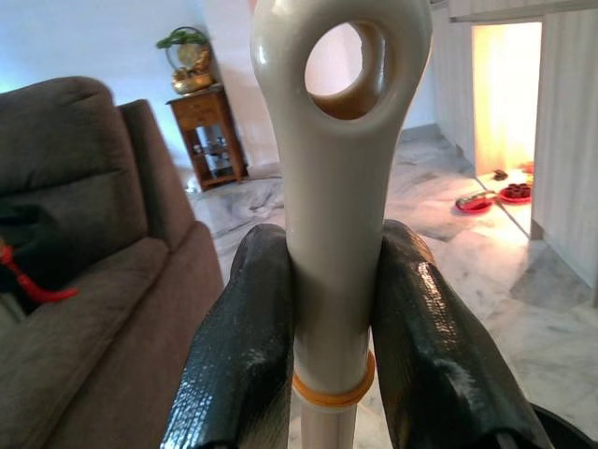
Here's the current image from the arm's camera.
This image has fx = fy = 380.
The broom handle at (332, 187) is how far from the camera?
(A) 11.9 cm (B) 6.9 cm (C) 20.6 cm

(B)

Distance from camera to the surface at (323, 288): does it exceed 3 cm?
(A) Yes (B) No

(A)

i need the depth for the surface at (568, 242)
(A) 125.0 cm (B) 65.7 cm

(A)

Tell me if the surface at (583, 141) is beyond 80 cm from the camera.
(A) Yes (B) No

(A)

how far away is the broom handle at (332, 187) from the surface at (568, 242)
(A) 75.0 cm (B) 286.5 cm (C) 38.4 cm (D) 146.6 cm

(D)

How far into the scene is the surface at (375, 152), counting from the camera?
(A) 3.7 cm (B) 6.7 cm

(B)

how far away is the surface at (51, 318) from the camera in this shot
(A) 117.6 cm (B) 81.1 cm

(B)

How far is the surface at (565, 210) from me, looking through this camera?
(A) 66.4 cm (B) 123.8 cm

(B)

